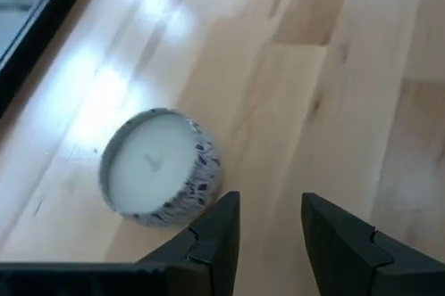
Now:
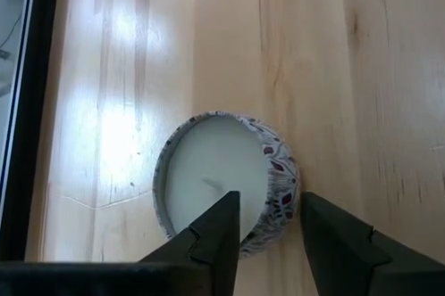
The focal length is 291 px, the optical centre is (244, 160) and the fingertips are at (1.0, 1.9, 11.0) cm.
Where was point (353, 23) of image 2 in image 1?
[316, 102]
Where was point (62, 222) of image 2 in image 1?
[15, 158]
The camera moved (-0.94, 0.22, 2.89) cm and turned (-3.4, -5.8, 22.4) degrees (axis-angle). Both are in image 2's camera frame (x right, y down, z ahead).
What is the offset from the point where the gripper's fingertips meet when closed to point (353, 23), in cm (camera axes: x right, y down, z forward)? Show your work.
Same point in image 1: (316, 102)
Lens distortion: small
With the camera's turn undone = (316, 102) rotated by (3.4, 5.8, -22.4) degrees = (316, 52)
Parallax in x = 316 - 353 = -37 px
Pixels from centre = 316 - 244 = 72 px
Depth = (focal length * move right - pixels from centre * move ahead) / parallax = (291 * (-0.94) - 72 * 2.89) / (-37) = (-273.54 - 208.08) / (-37) = -481.62 / (-37) = 13.0 cm
Right of the camera = (x - centre x) * depth / focal length = (353 - 244) * 13.0 / 291 = 4.9 cm
Down from the camera = (y - centre y) * depth / focal length = (23 - 160) * 13.0 / 291 = -6.1 cm
Offset = (right, down, depth) - fingertips = (4.9, -6.1, 13.0) - (1.0, 1.9, 11.0) = (3.9, -8.0, 2.0) cm
Between the fingers? no
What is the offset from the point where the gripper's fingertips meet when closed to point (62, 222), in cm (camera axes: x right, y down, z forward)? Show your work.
Same point in image 1: (15, 158)
Lens distortion: small
With the camera's turn undone = (15, 158) rotated by (3.4, 5.8, -22.4) degrees = (72, 218)
Parallax in x = 72 - 62 = 10 px
Pixels from centre = 72 - 244 = -172 px
Depth = (focal length * move right - pixels from centre * move ahead) / parallax = (291 * (-0.94) - (-172) * 2.89) / 10 = (-273.54 - (-497.08)) / 10 = 223.54 / 10 = 22.4 cm
Right of the camera ~ -14.3 cm
Down from the camera ~ 4.9 cm
Offset = (right, down, depth) - fingertips = (-14.3, 4.9, 22.4) - (1.0, 1.9, 11.0) = (-15.3, 3.0, 11.4) cm
Between the fingers? no
